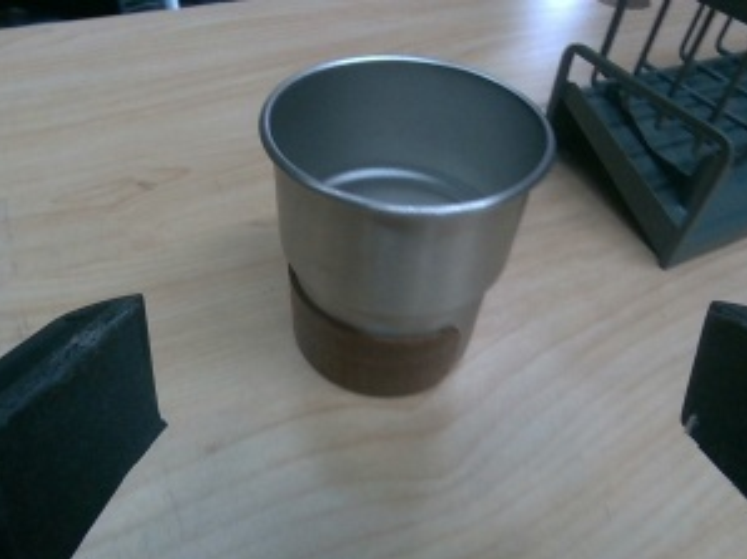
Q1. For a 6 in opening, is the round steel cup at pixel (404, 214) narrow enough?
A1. Yep

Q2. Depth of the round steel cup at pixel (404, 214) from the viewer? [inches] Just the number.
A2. 4.8

